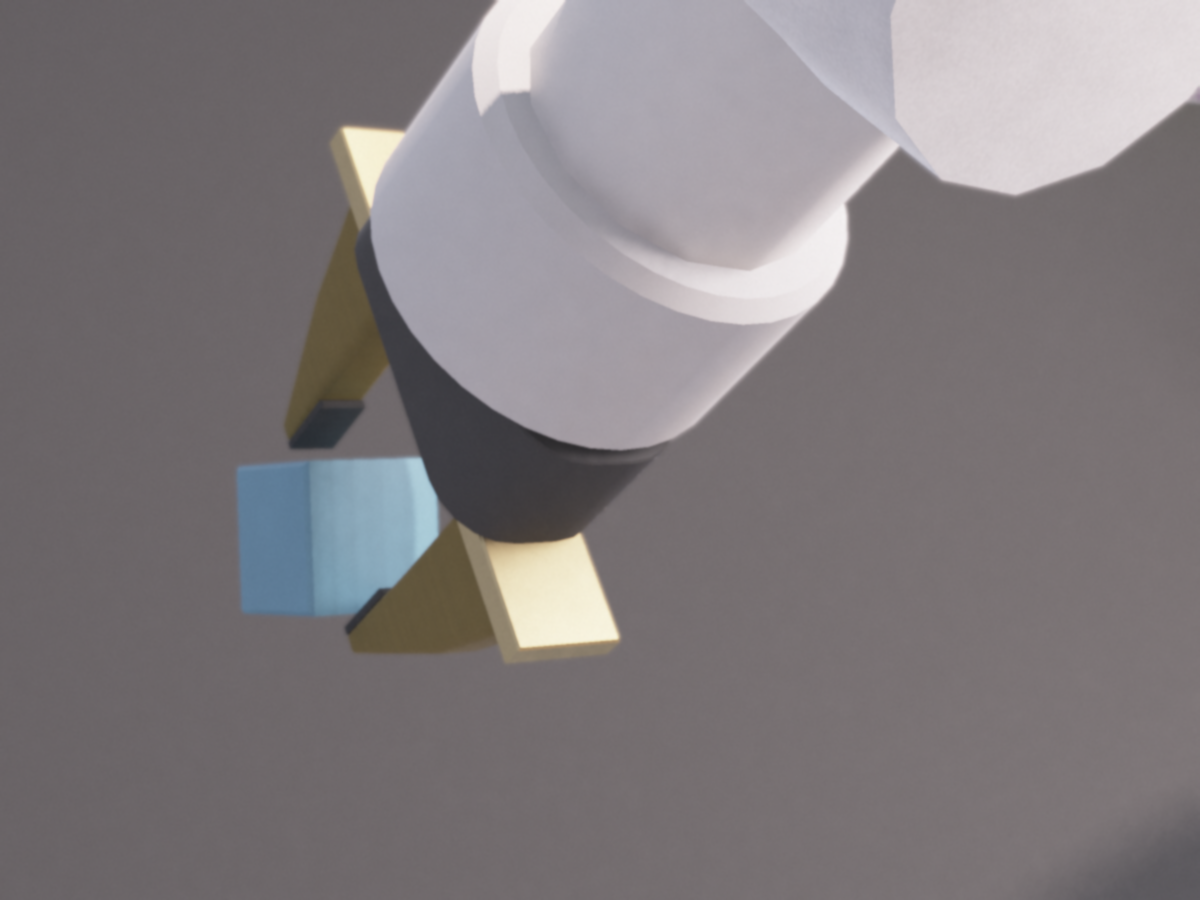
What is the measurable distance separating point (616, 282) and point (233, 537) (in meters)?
0.427

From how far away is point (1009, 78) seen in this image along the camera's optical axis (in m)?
0.288

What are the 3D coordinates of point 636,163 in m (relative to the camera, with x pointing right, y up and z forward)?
(0.006, 0.045, 0.330)

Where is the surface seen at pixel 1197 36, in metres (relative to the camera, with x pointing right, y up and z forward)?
(0.086, 0.060, 0.305)

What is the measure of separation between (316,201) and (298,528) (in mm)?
474

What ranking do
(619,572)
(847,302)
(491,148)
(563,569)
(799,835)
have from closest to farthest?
(491,148) → (563,569) → (799,835) → (619,572) → (847,302)

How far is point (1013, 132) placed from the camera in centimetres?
29.5

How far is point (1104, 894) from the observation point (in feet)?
2.090

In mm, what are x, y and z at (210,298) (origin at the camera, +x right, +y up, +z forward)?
(-154, 60, 837)

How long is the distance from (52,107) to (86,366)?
0.605 feet

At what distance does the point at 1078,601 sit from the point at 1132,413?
4.27 inches

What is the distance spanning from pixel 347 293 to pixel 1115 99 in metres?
0.183

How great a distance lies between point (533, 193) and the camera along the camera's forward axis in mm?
334

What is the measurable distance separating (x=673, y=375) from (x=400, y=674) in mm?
358

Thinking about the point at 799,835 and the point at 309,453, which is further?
the point at 309,453

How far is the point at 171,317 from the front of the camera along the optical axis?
2.713 feet

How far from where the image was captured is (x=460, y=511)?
1.261 feet

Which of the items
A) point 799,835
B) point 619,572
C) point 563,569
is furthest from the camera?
point 619,572

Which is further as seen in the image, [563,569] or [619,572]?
[619,572]

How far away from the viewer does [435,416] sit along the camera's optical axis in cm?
38.6

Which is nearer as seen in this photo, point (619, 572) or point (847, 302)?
point (619, 572)

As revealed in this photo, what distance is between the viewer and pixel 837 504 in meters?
0.762

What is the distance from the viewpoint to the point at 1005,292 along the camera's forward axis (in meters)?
0.861
